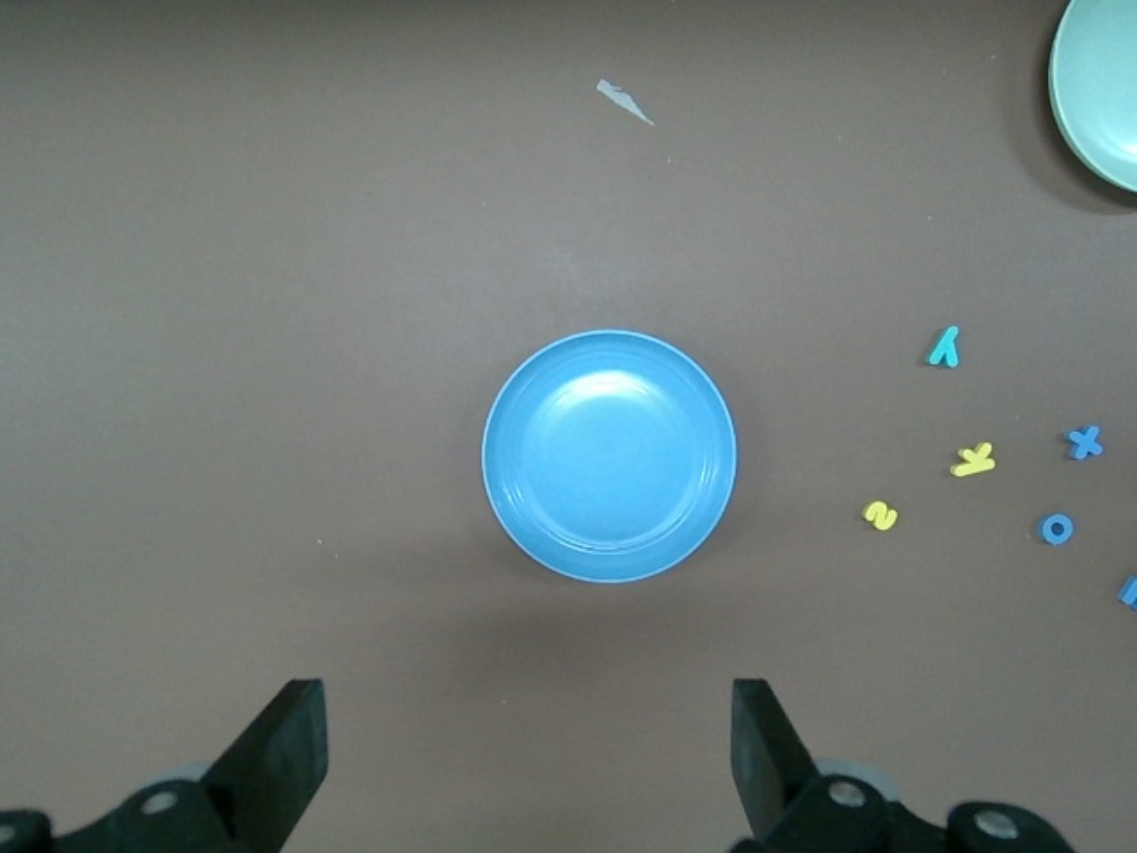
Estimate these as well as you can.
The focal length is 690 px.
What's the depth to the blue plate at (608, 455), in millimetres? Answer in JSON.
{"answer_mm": 552}
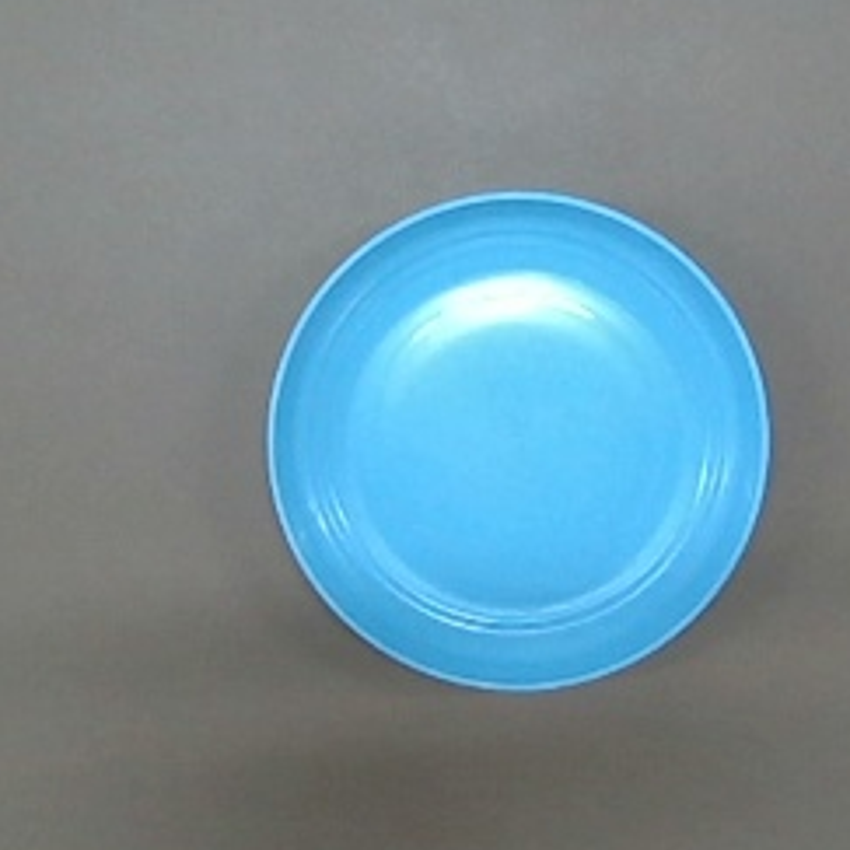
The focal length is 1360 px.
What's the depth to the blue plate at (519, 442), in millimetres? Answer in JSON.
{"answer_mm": 552}
